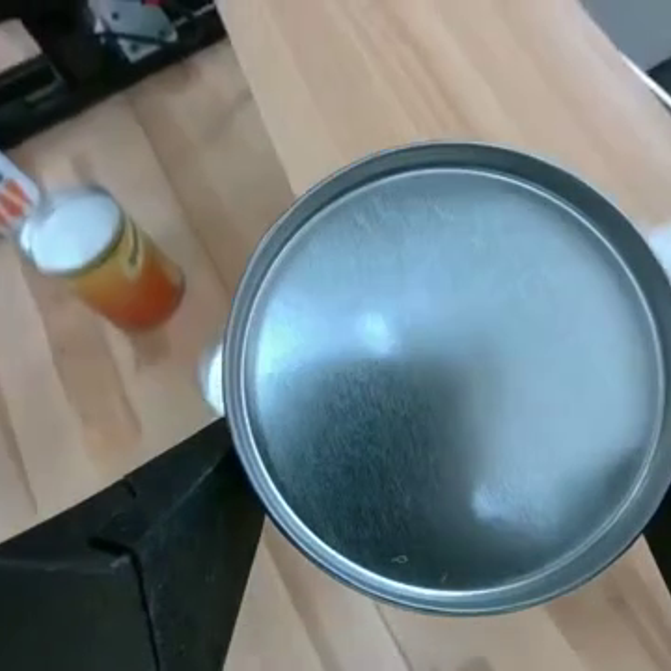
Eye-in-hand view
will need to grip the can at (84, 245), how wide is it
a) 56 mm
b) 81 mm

a) 56 mm

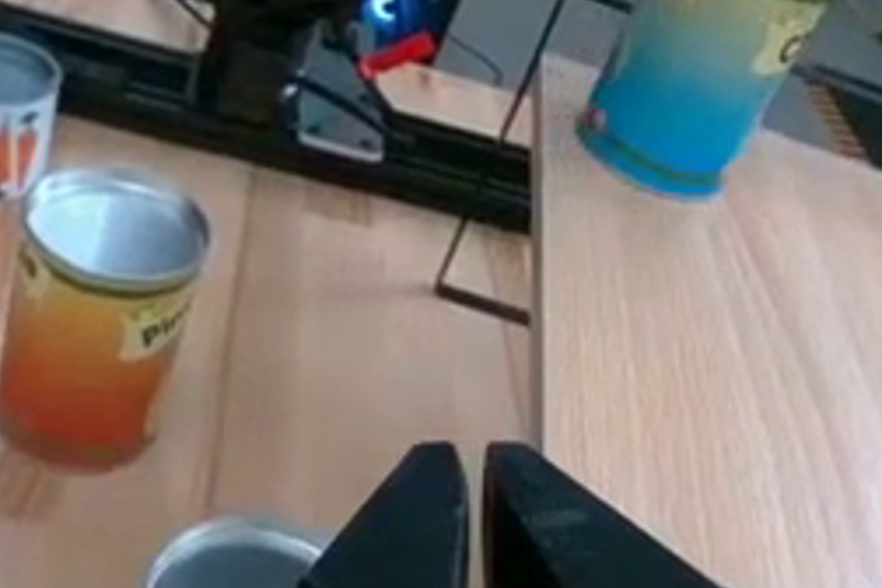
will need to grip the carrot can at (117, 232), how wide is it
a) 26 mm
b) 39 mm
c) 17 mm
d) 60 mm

d) 60 mm

